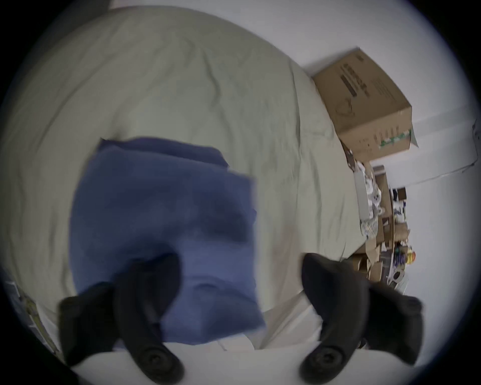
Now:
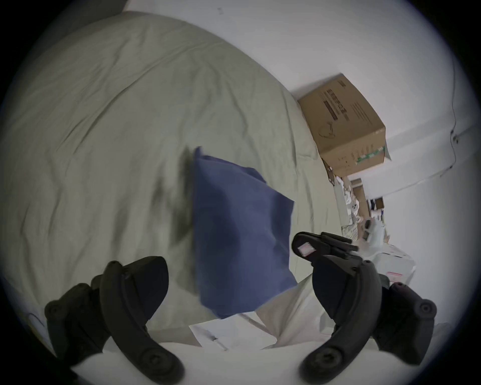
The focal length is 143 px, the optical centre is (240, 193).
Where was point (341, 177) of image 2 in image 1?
[362, 162]
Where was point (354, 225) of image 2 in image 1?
[375, 219]
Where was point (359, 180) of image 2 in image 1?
[382, 167]
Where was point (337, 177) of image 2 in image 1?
[357, 162]
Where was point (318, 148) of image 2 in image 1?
[335, 127]
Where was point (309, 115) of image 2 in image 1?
[324, 91]
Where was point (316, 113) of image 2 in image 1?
[331, 89]
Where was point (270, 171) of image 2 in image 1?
[252, 151]
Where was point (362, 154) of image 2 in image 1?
[386, 137]
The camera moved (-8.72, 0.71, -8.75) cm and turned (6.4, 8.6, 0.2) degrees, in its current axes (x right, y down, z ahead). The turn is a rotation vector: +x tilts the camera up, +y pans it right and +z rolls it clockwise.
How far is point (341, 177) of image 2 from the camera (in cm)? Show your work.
In image 1: (362, 162)
Lens distortion: too large to triangulate
Estimated depth ≈ 112.7 cm
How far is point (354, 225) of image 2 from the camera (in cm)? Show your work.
In image 1: (375, 219)
Lens distortion: too large to triangulate
Estimated depth ≈ 80.6 cm
